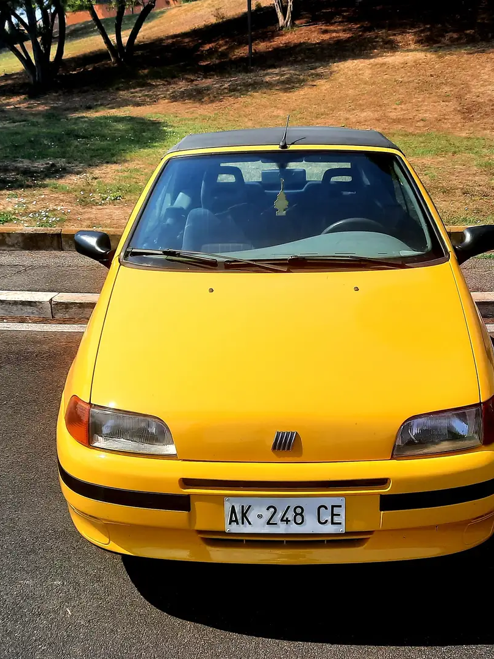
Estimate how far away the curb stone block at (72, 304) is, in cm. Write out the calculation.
Endpoints: (51, 305), (94, 306)
Real size ≈ 36.7 cm
Size in pixels = √((94 - 51)² + (306 - 305)²) = 43 px
Focal length ≈ 680 px
Distance = focal length × real size / size in pixels = 680 × 36.7 / 43 = 580.4 cm
